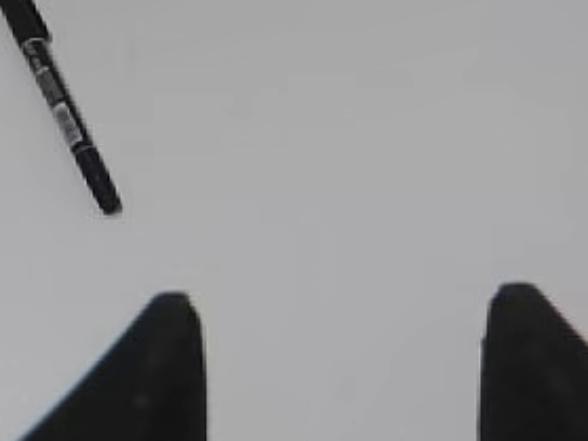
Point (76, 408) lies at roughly 9 cm from the camera.
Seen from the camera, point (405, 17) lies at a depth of 46 cm.
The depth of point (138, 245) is 39 cm.
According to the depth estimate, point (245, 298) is 38 cm from the camera.
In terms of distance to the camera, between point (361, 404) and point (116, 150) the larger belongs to point (116, 150).
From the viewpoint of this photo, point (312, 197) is 41 cm away.
